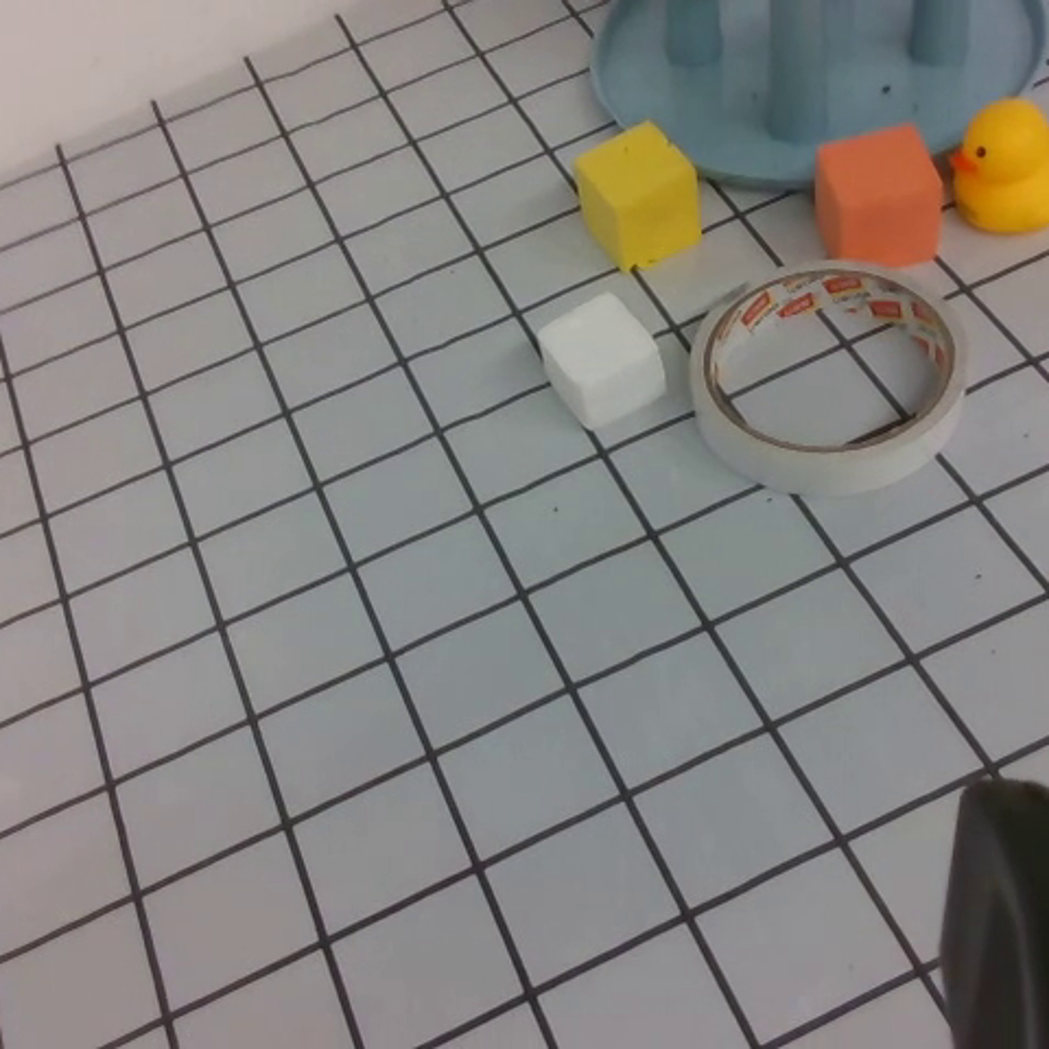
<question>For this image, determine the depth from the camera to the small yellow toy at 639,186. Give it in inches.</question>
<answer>20</answer>
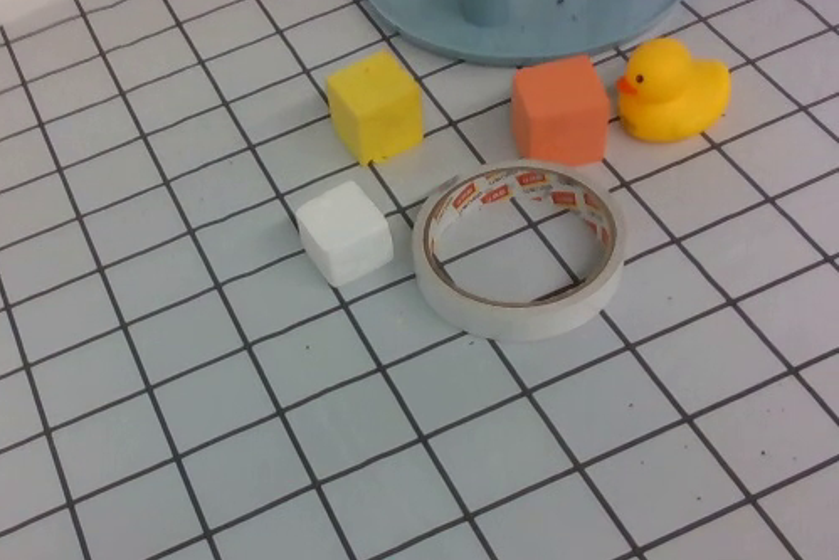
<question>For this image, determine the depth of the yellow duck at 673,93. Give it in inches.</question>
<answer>19</answer>
